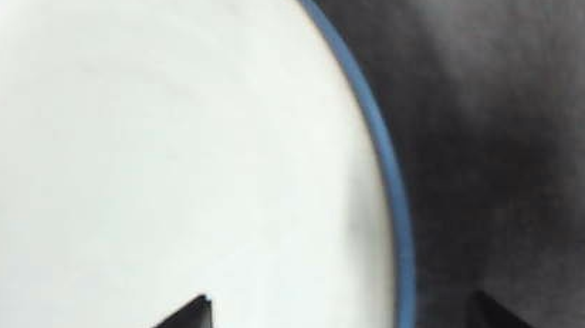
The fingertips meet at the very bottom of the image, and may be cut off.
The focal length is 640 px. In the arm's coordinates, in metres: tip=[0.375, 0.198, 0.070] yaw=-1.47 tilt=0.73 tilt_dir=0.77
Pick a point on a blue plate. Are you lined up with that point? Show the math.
Blue plate: at (399, 250)
Spot straight below the gripper: (378, 311)
Gap right in the image ≈ 0.007 m
Gap up in the image ≈ 0.012 m
Image right, in the arm's axes = (cos(yaw), sin(yaw)) = (cos(-1.47), sin(-1.47)) = (0.101, -0.995)
Image up, in the arm's axes = (-sin(yaw), cos(yaw)) = (0.995, 0.101)
Move = gap right · image right + gap up · image up = 0.007 · (0.101, -0.995) + 0.012 · (0.995, 0.101) = (0.013, -0.006) m
Target = tip + move = (0.375, 0.198) + (0.013, -0.006) = (0.388, 0.192) m
Distance to move = √(0.013² + (-0.006)²) = 0.014 m
Lined up (within 0.02 m)? 0.014 < 0.02, so yes
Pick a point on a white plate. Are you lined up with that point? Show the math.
White plate: at (114, 165)
Spot straight below the gripper: (378, 311)
Gap right in the image ≈ -0.087 m
Gap up in the image ≈ 0.039 m
Image right, in the arm's axes = (cos(yaw), sin(yaw)) = (cos(-1.47), sin(-1.47)) = (0.101, -0.995)
Image up, in the arm's axes = (-sin(yaw), cos(yaw)) = (0.995, 0.101)
Move = gap right · image right + gap up · image up = -0.087 · (0.101, -0.995) + 0.039 · (0.995, 0.101) = (0.030, 0.091) m
Target = tip + move = (0.375, 0.198) + (0.030, 0.091) = (0.405, 0.289) m
Distance to move = √(0.030² + 0.091²) = 0.096 m
Lined up (within 0.02 m)? 0.096 ≥ 0.02, so no
